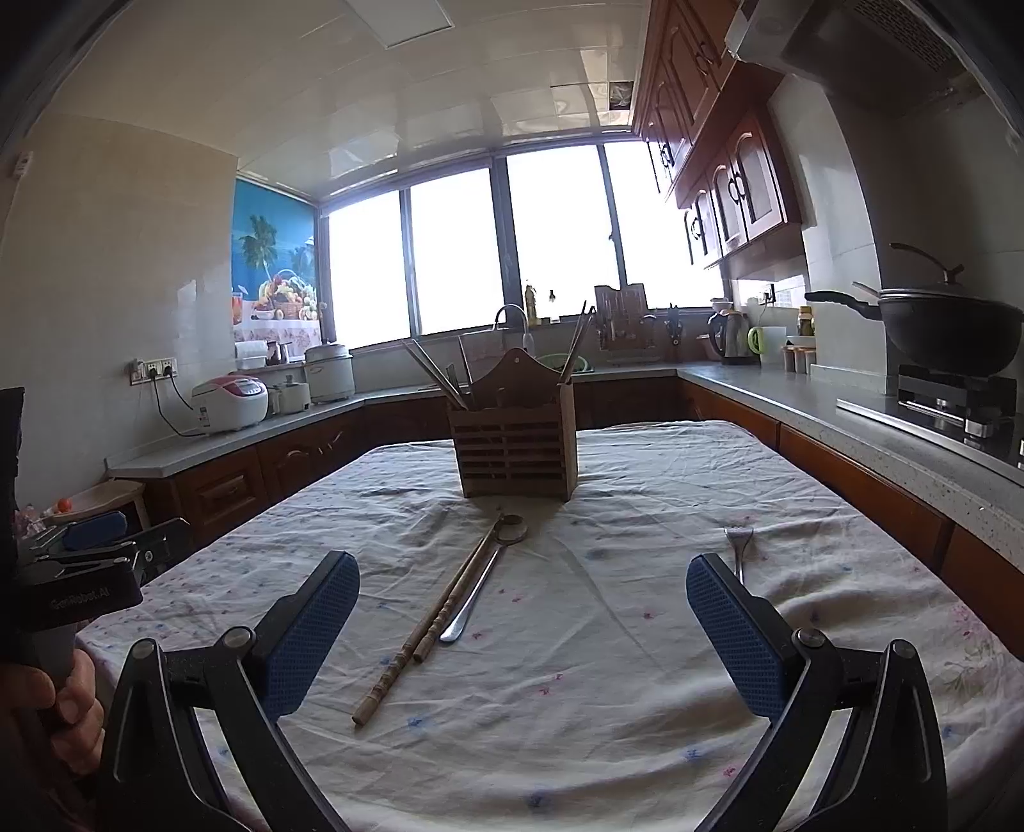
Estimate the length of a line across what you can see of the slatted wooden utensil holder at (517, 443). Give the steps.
Real size ≈ 19.2 cm
Opposite edges: (512, 349), (512, 494)
Size in the image = 494 - 349 = 145 px
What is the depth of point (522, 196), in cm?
215.1
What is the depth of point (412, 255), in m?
2.35
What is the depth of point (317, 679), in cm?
19.7
